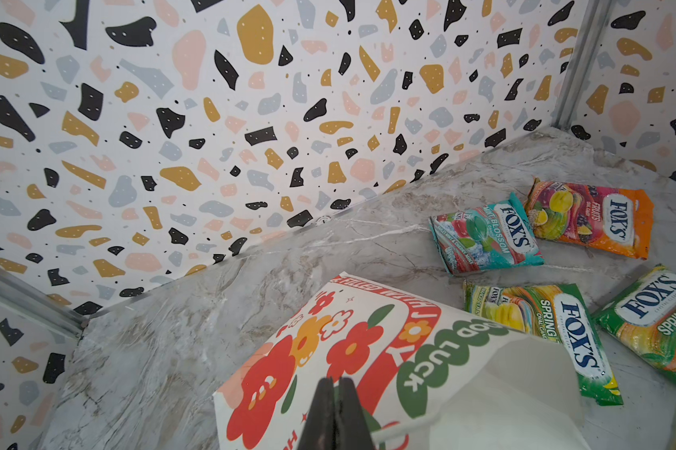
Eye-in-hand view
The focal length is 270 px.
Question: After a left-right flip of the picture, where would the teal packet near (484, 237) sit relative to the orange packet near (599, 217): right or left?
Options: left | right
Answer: right

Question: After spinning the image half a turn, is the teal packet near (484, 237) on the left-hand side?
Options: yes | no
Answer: yes

